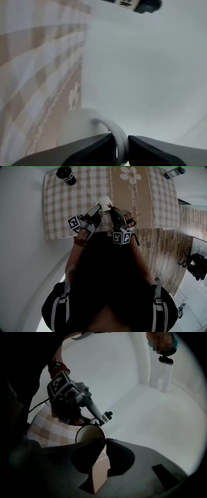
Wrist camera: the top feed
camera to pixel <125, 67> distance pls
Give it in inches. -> 21.7 inches or so.
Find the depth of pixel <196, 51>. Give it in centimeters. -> It's about 44.6 centimeters away.
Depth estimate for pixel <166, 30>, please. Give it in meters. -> 0.408 meters, roughly.
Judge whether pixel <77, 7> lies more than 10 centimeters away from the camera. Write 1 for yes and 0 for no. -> 1
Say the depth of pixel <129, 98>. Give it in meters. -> 0.694 meters.
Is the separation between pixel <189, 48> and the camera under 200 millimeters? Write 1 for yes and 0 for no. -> 0
